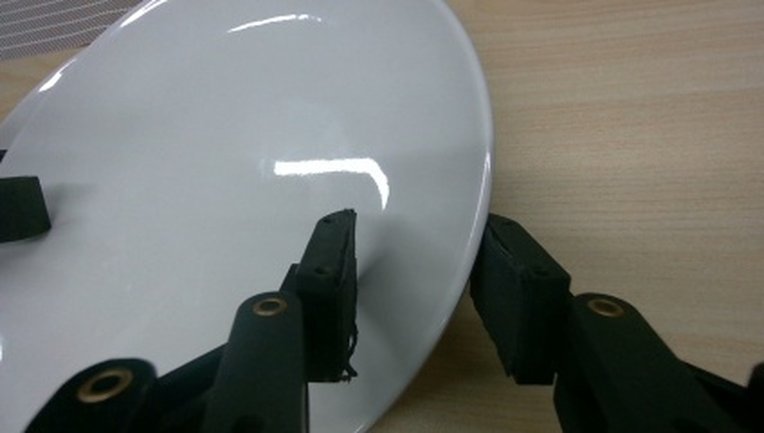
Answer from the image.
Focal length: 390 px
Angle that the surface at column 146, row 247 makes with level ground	4°
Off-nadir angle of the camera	26°
